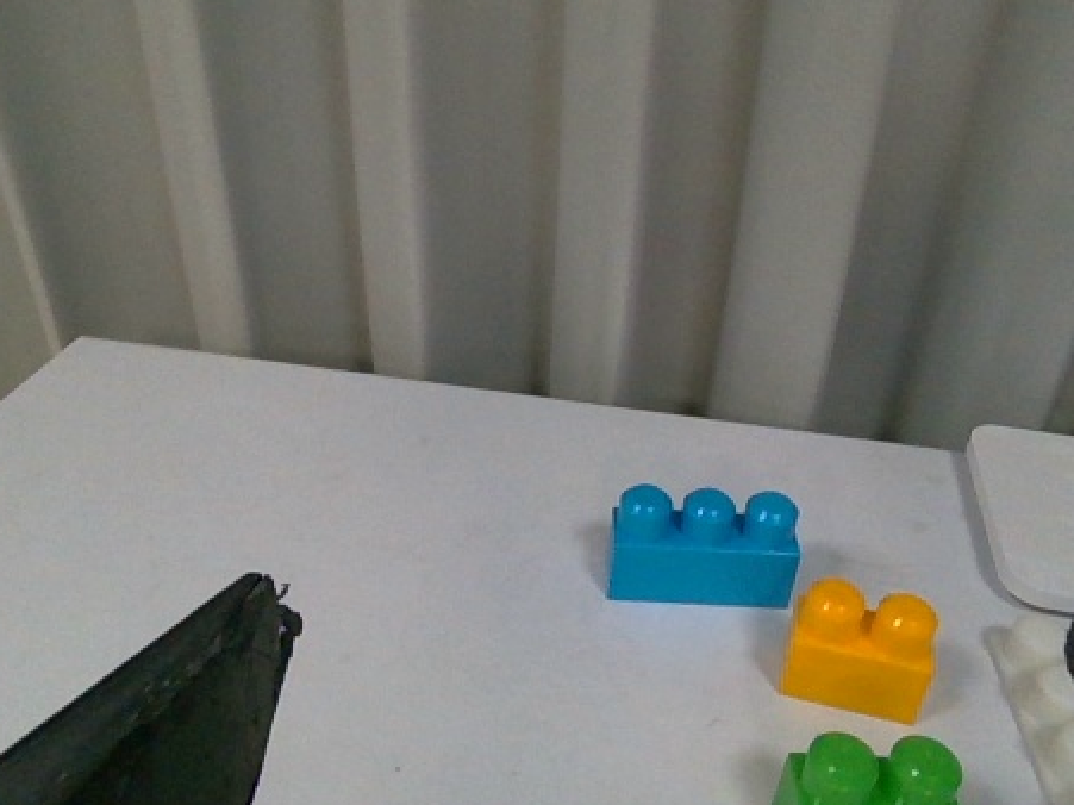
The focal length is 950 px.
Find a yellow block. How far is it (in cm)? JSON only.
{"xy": [856, 658], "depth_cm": 43.4}
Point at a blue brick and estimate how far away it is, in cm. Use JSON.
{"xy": [703, 551], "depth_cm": 48.8}
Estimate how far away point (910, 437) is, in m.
0.738
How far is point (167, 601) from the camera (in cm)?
49.6
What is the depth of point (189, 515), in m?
0.556
